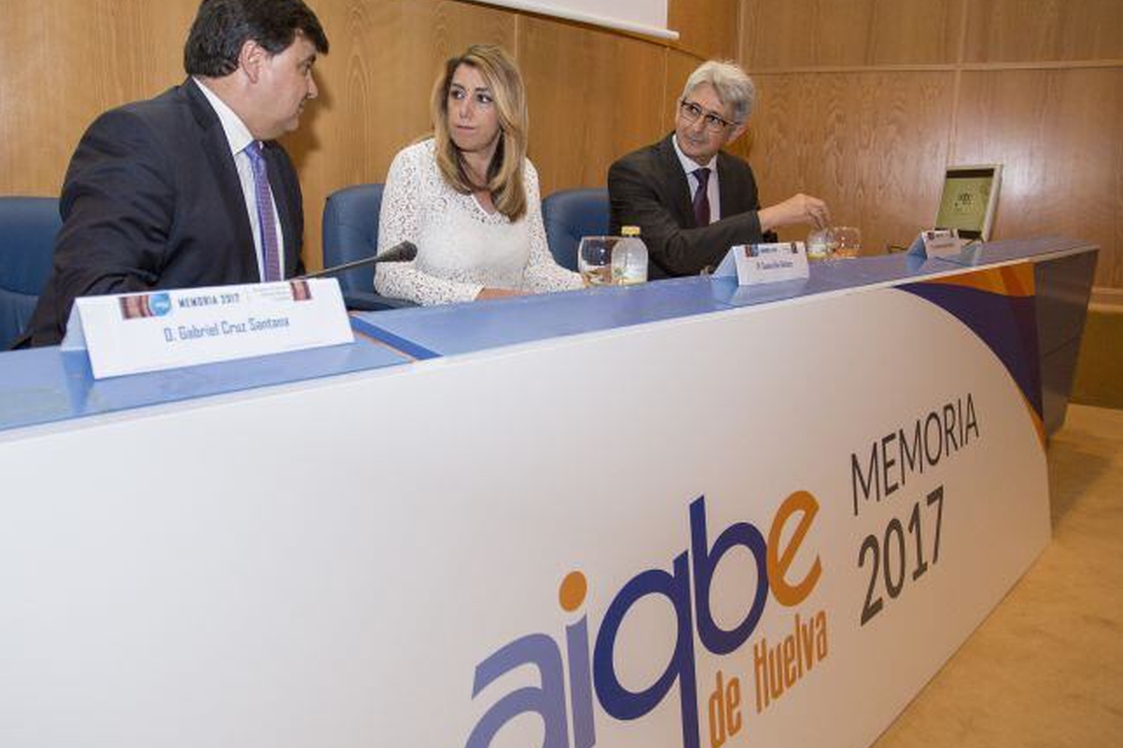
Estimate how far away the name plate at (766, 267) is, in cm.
148.8
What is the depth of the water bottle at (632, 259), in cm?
164.6
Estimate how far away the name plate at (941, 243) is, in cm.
210.2
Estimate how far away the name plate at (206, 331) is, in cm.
77.1
